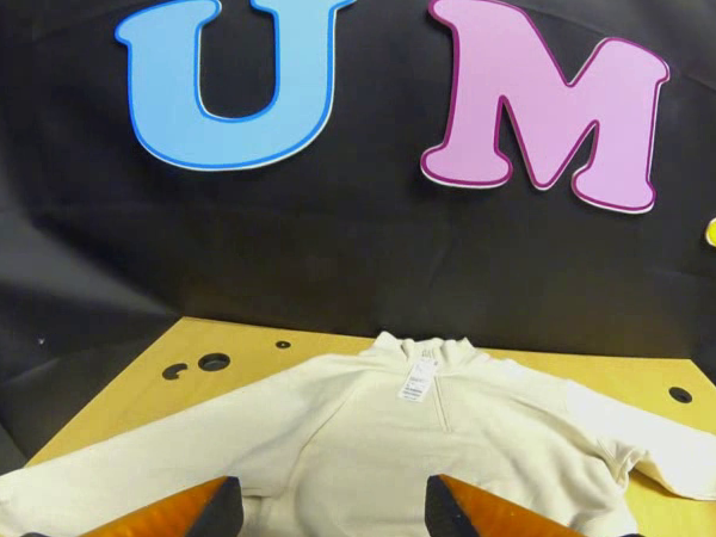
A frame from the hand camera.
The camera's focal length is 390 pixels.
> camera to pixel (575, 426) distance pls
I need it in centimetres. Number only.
40.9
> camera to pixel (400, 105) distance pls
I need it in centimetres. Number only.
42.7
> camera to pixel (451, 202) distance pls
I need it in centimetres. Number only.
49.1
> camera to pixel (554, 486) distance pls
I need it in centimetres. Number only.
32.3
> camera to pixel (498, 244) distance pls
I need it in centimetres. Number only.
51.7
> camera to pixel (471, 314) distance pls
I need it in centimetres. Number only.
59.8
